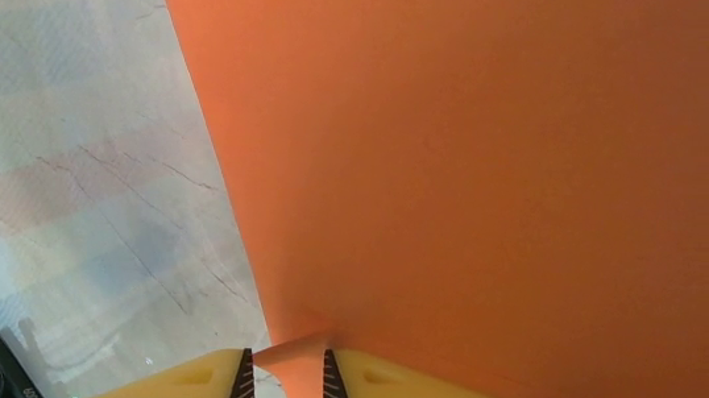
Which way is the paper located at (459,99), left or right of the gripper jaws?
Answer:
The paper located at (459,99)? right.
